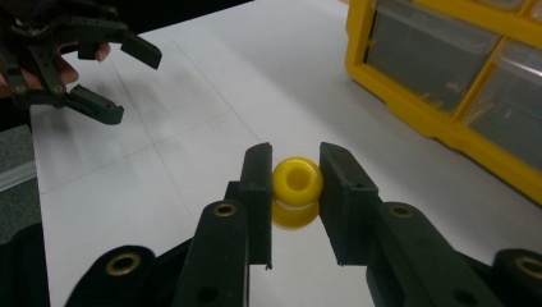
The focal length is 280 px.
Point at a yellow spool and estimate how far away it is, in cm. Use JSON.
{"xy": [298, 179], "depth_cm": 9.5}
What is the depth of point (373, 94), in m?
0.323
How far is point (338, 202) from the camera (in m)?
0.080
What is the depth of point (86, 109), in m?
0.225
